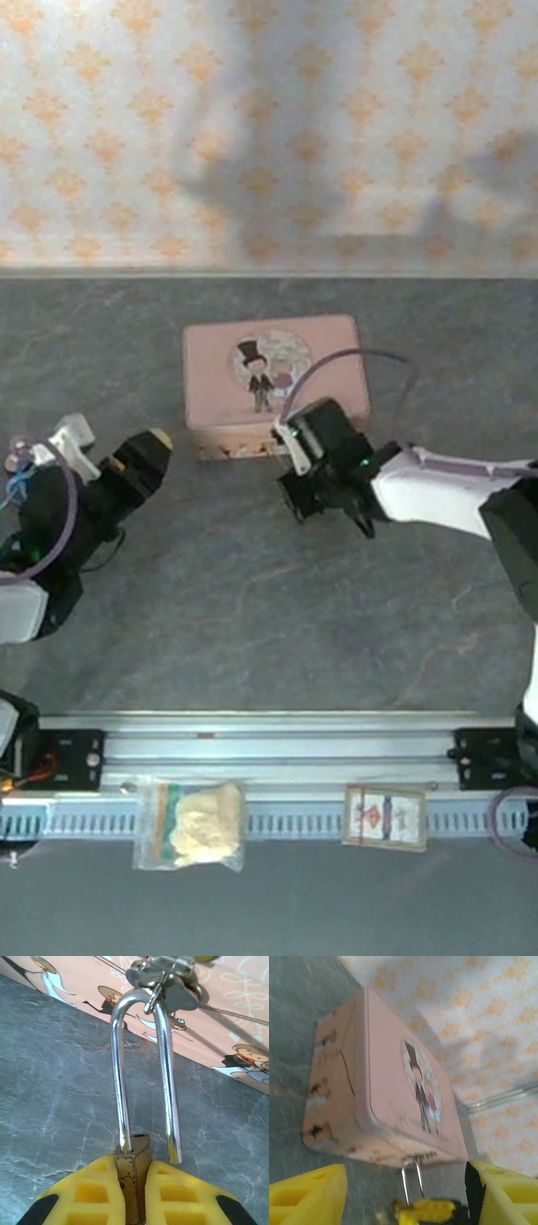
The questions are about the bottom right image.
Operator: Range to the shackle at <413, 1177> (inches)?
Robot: 14 in
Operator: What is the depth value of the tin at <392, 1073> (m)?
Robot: 0.22 m
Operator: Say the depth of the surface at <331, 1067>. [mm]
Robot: 222 mm
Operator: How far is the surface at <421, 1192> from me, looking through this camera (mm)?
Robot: 356 mm
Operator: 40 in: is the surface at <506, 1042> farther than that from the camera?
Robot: no
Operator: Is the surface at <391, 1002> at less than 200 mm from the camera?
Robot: no
